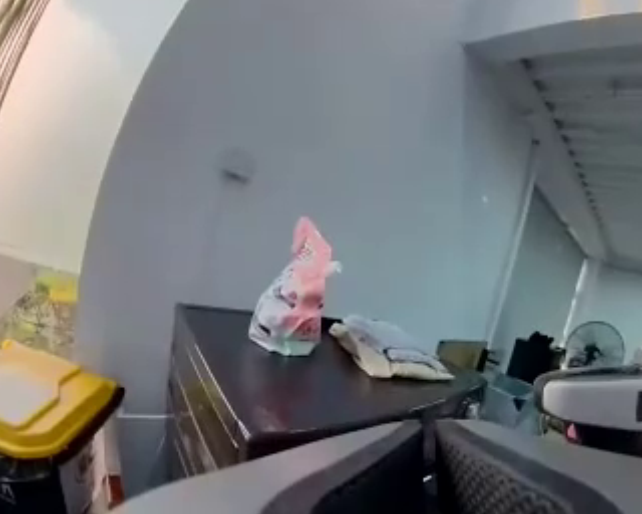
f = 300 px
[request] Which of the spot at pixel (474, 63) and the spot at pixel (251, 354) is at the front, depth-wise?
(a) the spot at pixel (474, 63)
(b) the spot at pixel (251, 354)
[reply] (b) the spot at pixel (251, 354)
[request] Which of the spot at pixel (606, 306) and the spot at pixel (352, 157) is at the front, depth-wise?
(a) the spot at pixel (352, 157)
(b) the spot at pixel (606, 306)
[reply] (a) the spot at pixel (352, 157)
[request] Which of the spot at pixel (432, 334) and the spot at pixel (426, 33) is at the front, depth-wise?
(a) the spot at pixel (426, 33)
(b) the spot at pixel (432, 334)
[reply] (a) the spot at pixel (426, 33)
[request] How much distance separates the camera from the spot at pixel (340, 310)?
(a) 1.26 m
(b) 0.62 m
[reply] (a) 1.26 m
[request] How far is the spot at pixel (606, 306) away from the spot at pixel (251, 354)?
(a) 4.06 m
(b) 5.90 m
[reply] (b) 5.90 m
